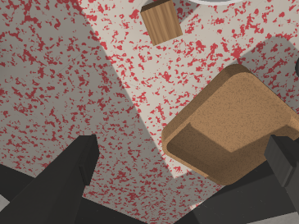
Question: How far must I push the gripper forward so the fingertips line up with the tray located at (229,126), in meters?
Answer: About 0.181 m along the axis.

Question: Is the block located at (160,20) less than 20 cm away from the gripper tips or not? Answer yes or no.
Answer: yes

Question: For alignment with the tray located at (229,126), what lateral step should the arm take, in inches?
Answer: Roughly 3.8 in right for the tray located at (229,126).

